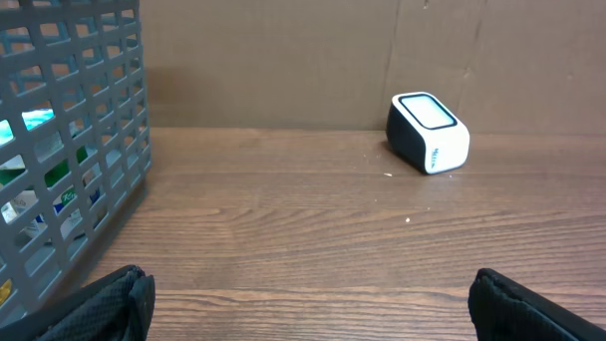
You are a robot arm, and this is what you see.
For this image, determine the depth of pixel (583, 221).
40.1 centimeters
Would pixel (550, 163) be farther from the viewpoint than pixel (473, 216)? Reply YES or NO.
YES
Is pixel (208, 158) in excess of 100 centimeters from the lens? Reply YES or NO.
NO
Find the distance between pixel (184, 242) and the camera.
34.8 centimeters
